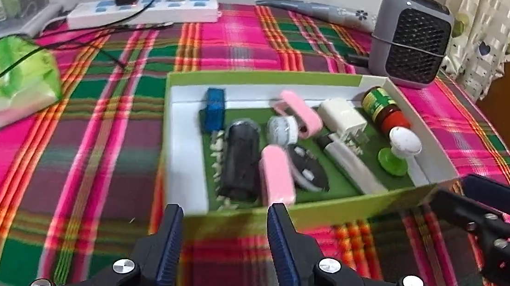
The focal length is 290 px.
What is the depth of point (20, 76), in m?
0.230
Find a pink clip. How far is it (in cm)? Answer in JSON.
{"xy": [291, 105], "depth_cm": 24.3}
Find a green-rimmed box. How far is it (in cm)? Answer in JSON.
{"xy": [248, 88], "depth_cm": 26.9}
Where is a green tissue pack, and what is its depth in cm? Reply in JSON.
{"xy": [30, 88], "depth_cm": 22.9}
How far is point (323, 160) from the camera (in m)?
0.231
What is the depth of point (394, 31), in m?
0.285
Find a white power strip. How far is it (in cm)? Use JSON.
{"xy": [196, 9], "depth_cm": 41.2}
